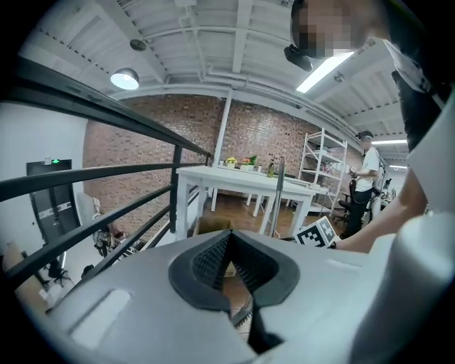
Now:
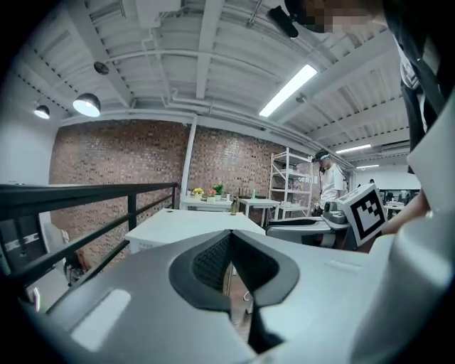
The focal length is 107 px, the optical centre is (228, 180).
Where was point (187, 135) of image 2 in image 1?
[222, 108]
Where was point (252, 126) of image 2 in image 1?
[287, 103]
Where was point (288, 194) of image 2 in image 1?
[319, 176]
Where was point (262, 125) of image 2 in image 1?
[298, 102]
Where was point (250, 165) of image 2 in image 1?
[283, 142]
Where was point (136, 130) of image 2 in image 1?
[171, 104]
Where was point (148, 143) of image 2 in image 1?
[184, 116]
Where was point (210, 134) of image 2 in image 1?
[245, 108]
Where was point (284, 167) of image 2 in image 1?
[317, 148]
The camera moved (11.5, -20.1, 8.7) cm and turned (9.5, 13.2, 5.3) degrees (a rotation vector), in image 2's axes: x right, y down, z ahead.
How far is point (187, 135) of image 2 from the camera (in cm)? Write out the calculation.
Same point in image 1: (222, 108)
Lens distortion: too large to triangulate
Estimated depth ≈ 220.1 cm
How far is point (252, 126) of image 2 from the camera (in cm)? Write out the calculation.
Same point in image 1: (287, 103)
Lens distortion: too large to triangulate
Estimated depth ≈ 264.1 cm
